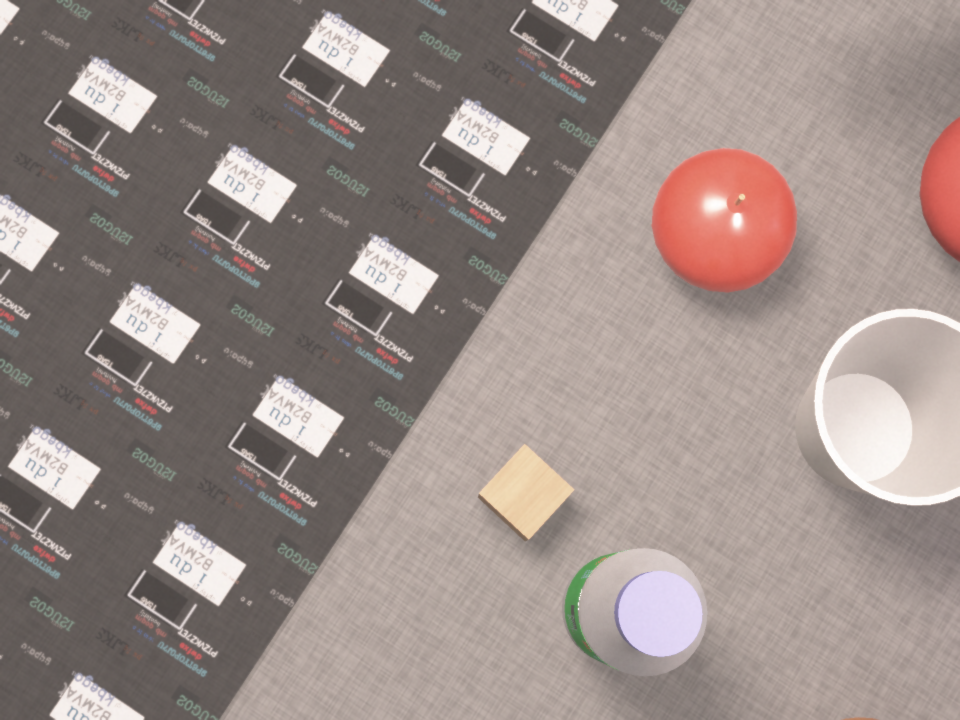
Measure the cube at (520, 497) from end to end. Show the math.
Physical size ~ 3.1 cm
Edges: (501, 519), (549, 467)
Apparent size = sqrt((549 - 501)**2 + (519 - 467)**2) = 71 px
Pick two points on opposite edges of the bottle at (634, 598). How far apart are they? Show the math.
Physical size ~ 4.7 cm
Edges: (634, 549), (634, 674)
Apparent size = 674 - 549 = 125 px
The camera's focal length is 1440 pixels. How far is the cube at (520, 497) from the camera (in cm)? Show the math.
Depth = focal length * physical size / apparent size = 1440 * 3.1 / 71 = 62.9 cm
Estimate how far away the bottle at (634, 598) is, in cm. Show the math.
Depth = focal length * physical size / apparent size = 1440 * 4.7 / 125 = 54.1 cm
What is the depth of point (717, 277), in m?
0.628
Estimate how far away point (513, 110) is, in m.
1.439
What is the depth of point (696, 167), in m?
0.628
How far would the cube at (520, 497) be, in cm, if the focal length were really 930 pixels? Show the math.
Depth = focal length * physical size / apparent size = 930 * 3.1 / 71 = 40.6 cm
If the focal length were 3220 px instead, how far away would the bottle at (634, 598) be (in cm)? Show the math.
Depth = focal length * physical size / apparent size = 3220 * 4.7 / 125 = 121.1 cm
